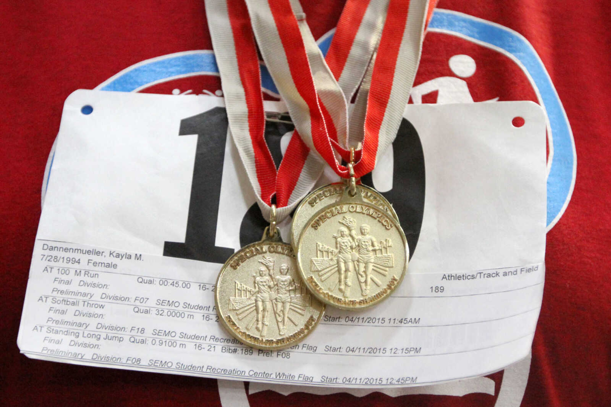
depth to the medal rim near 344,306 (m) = 0.296
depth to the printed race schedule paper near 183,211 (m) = 0.311
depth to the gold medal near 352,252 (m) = 0.302
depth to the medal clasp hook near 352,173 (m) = 0.309
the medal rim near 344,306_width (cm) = 5.0
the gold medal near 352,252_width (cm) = 5.0
